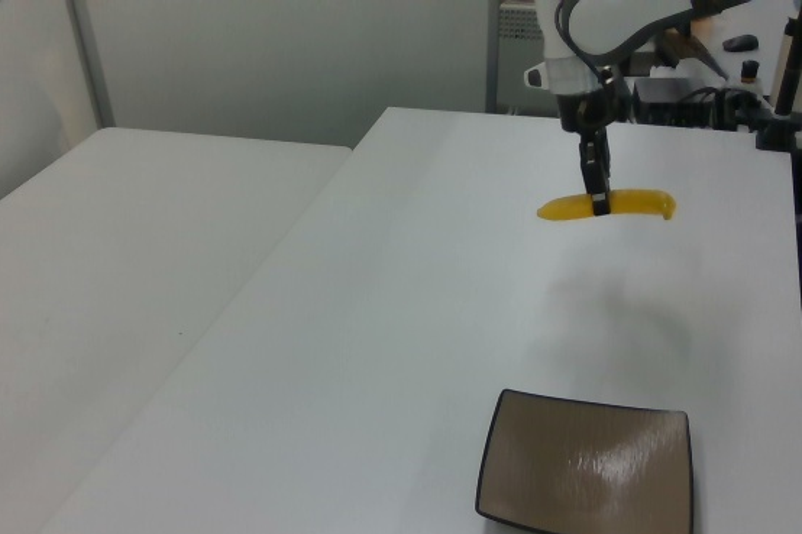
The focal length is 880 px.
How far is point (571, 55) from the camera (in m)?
1.116
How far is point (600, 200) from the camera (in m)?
1.222
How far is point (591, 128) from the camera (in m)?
1.163
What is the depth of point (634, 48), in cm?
99.1
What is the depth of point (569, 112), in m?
1.165
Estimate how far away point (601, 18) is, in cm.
97.8
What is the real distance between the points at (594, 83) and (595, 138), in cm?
7.4
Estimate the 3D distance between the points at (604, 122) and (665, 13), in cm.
22.0
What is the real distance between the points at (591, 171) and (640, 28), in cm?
23.2
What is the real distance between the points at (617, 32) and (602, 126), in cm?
19.6
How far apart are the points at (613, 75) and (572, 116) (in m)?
0.069
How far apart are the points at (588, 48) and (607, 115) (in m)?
0.170
